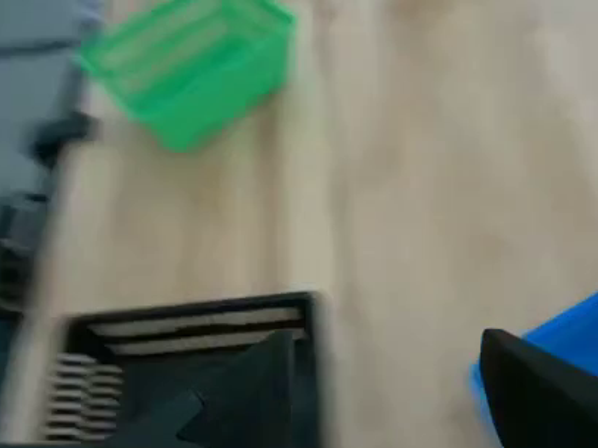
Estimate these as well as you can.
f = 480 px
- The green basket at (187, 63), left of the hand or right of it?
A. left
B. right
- A
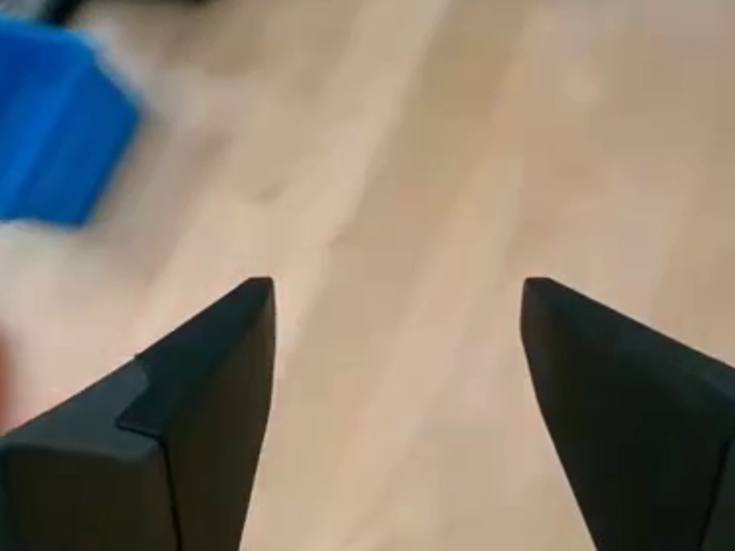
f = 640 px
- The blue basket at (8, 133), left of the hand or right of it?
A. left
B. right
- A
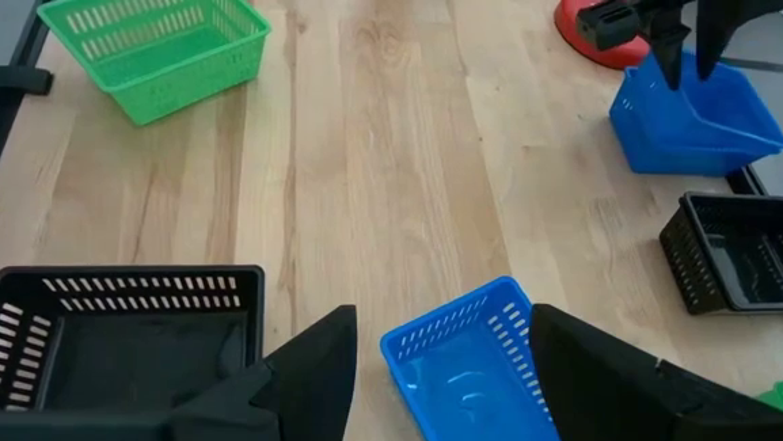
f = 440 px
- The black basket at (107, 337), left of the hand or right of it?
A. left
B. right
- A
